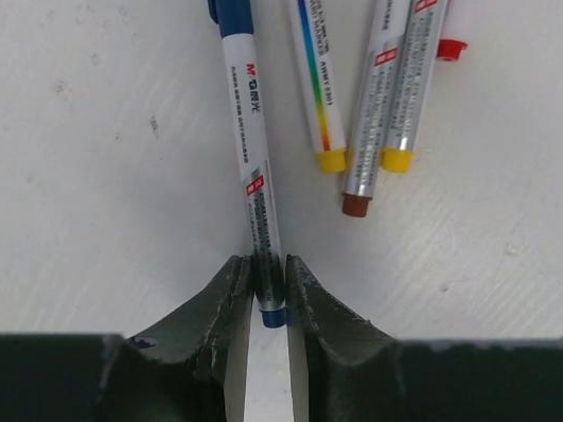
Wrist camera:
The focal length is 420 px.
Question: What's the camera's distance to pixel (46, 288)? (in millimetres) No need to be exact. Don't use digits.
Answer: one hundred fifty-six millimetres

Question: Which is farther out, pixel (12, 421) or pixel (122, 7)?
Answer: pixel (122, 7)

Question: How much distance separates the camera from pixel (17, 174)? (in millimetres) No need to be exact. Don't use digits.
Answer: one hundred forty-eight millimetres

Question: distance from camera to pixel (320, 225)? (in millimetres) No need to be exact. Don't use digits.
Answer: one hundred fifty millimetres

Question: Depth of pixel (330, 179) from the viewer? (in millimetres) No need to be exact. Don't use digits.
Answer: one hundred forty-six millimetres

